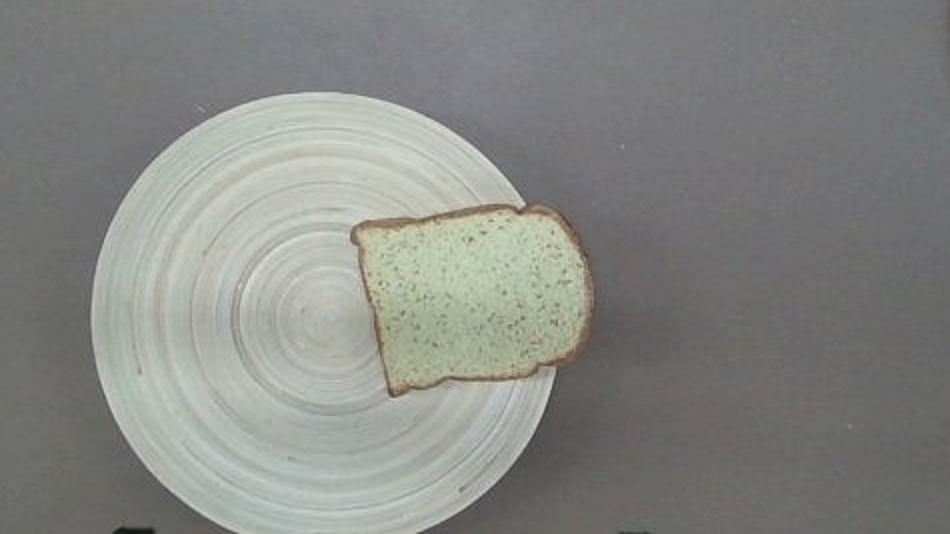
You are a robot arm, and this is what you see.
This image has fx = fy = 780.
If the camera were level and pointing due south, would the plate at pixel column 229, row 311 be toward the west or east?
east
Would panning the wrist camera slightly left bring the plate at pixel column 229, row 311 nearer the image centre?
yes
